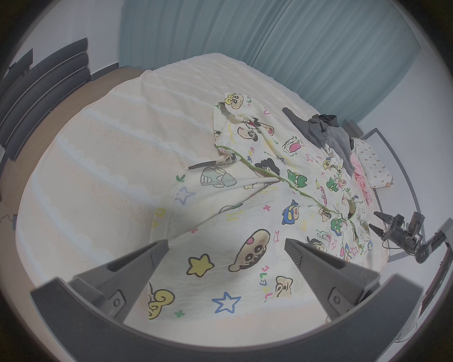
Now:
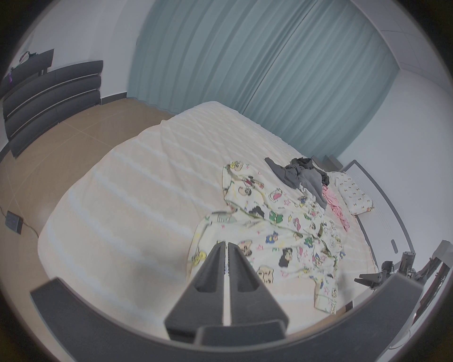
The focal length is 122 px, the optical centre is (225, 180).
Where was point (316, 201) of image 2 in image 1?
[342, 166]
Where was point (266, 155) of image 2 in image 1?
[284, 105]
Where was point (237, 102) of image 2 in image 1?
[243, 56]
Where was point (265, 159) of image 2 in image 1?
[283, 109]
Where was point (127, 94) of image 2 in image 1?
[119, 64]
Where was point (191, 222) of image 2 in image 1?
[172, 187]
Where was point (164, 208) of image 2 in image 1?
[130, 169]
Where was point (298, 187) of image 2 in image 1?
[323, 147]
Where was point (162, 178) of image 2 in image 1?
[134, 127]
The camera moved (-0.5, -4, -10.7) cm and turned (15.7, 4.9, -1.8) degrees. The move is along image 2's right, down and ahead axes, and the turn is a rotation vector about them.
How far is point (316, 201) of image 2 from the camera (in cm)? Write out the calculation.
Match in image 1: (342, 166)
Lens distortion: too large to triangulate
Depth by eye ≈ 54.2 cm
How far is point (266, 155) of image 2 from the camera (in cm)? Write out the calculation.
Match in image 1: (284, 105)
Lens distortion: too large to triangulate
Depth by eye ≈ 66.1 cm
